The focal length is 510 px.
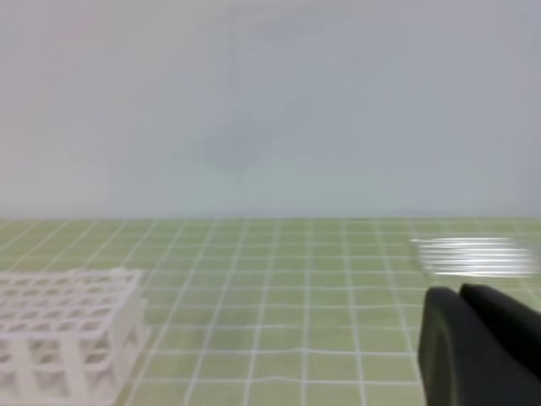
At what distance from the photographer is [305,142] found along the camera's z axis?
73.7cm

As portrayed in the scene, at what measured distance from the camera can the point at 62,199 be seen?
31.73 inches

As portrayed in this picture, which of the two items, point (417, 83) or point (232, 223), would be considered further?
point (232, 223)

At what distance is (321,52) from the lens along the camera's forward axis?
691 millimetres

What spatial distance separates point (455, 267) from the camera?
600 millimetres

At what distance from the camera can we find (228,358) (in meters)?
0.46

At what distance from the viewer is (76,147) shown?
774 millimetres

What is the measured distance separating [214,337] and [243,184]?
0.32 meters

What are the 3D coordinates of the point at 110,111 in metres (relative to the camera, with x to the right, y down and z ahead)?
(-0.219, -0.154, 0.749)

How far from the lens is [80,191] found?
79.8 cm

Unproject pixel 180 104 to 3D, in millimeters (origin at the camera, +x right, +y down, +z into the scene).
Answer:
(-115, -161, 735)

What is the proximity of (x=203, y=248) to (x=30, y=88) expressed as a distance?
1.138 ft

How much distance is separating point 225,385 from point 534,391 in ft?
1.23

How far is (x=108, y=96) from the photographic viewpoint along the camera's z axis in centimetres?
74.2

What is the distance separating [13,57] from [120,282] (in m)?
0.45

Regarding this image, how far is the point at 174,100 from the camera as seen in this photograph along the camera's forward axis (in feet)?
2.41

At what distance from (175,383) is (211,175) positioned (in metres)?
0.39

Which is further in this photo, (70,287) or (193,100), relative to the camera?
(193,100)

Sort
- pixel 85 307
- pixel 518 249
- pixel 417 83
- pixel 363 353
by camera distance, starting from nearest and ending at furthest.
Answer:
pixel 85 307, pixel 363 353, pixel 518 249, pixel 417 83

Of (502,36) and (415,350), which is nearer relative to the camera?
(415,350)

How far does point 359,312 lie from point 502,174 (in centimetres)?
35.2

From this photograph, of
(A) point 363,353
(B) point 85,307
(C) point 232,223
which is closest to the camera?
(B) point 85,307

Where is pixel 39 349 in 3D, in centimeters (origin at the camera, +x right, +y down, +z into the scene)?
(-16.7, 9.9, 39.0)
